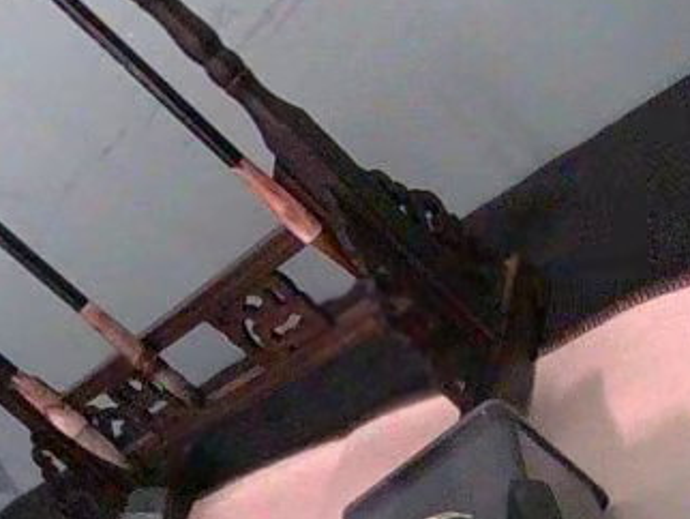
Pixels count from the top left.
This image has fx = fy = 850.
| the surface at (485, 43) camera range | 43.2 cm |
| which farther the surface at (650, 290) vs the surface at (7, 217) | The surface at (7, 217) |
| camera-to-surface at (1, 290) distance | 68.9 cm |
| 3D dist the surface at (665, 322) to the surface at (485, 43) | 19.9 cm |
